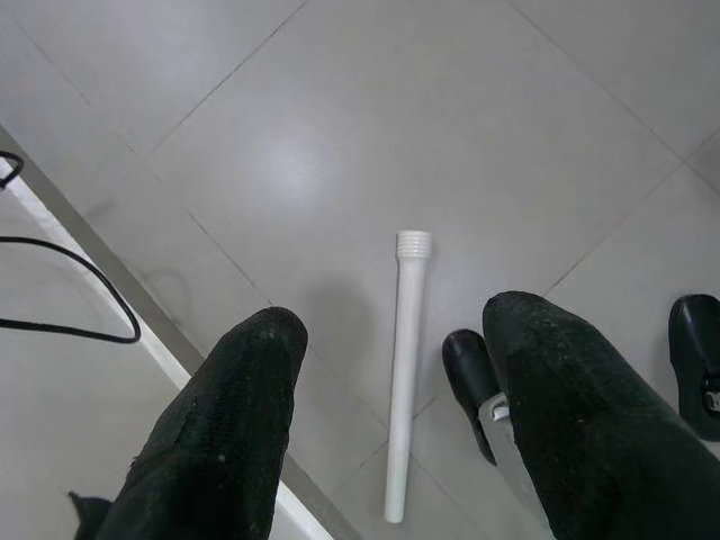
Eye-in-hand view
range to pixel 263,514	7 centimetres.
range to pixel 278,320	9 centimetres.
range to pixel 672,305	62 centimetres.
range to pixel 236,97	69 centimetres.
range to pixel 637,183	63 centimetres.
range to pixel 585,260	63 centimetres.
